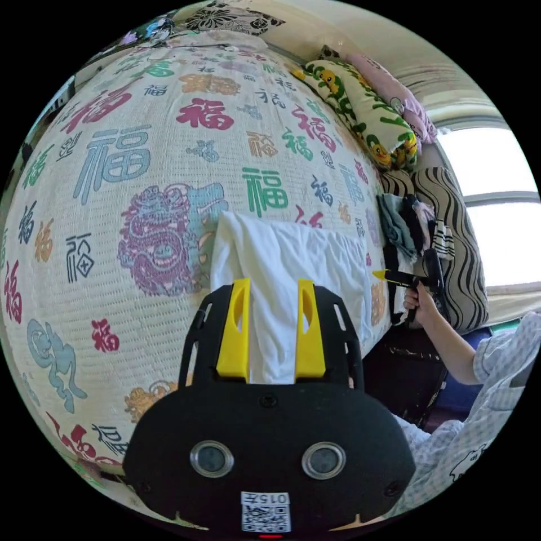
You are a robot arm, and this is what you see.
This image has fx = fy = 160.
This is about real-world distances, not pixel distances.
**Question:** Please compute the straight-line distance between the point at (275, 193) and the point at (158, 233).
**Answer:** 7.5 inches

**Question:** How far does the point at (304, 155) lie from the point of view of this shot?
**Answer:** 11.5 inches

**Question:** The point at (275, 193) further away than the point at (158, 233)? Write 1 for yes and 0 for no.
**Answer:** 1

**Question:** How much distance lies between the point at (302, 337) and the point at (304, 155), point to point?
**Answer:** 14.9 inches

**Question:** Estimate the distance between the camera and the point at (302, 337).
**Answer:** 2.9 inches

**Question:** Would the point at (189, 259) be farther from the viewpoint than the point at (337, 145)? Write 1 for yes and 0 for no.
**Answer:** 0

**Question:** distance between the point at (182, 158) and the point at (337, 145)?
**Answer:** 20.0 inches

